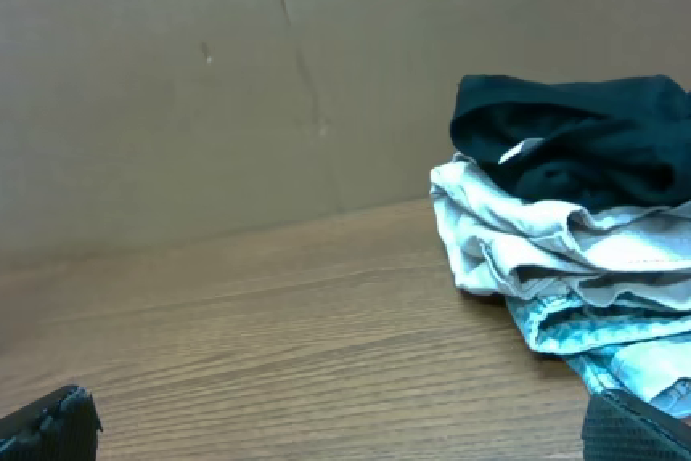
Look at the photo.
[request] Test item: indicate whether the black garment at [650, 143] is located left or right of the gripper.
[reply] right
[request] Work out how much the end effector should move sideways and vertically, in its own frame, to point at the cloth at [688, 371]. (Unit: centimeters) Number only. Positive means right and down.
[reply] [18.5, 11.5]
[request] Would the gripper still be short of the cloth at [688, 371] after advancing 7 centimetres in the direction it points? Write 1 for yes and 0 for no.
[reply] 1
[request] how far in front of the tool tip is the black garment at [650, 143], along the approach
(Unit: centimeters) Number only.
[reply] 22.2
